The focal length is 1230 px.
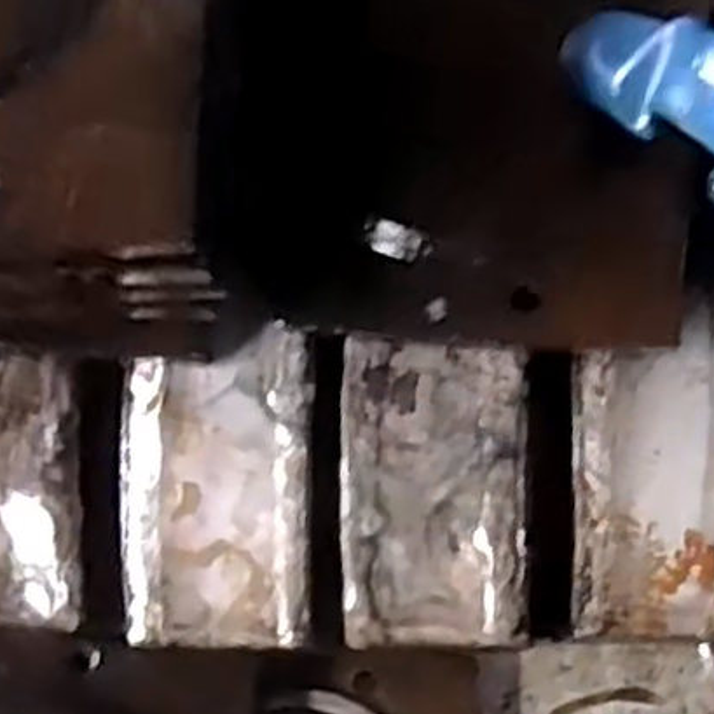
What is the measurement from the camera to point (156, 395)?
41.3cm

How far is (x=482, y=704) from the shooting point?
1.804 ft

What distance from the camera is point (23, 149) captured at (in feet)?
0.99

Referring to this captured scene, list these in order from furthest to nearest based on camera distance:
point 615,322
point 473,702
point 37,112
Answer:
point 473,702
point 615,322
point 37,112

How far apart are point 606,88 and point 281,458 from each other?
155 millimetres

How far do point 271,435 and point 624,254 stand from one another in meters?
0.13

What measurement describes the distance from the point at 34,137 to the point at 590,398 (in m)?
0.19

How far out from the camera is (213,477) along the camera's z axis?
0.41m

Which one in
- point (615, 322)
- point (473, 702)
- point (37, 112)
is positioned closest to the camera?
point (37, 112)

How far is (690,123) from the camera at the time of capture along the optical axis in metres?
0.35

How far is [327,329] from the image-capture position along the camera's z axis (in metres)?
0.41

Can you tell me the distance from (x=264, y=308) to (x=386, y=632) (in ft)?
0.38

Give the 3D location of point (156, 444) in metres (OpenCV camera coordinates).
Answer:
(-0.065, 0.029, 0.411)

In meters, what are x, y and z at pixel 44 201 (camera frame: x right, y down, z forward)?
(-0.071, -0.035, 0.299)

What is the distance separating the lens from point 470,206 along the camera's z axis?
0.42m

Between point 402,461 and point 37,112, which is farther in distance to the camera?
point 402,461

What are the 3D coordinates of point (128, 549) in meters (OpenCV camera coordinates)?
(-0.074, 0.063, 0.409)

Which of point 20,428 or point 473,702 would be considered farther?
point 473,702

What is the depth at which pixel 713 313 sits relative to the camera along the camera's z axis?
410 millimetres

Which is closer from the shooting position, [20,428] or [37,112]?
[37,112]

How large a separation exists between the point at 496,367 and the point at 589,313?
0.04 metres

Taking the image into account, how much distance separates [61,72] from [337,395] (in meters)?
0.14

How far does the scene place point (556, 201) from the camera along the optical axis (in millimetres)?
405
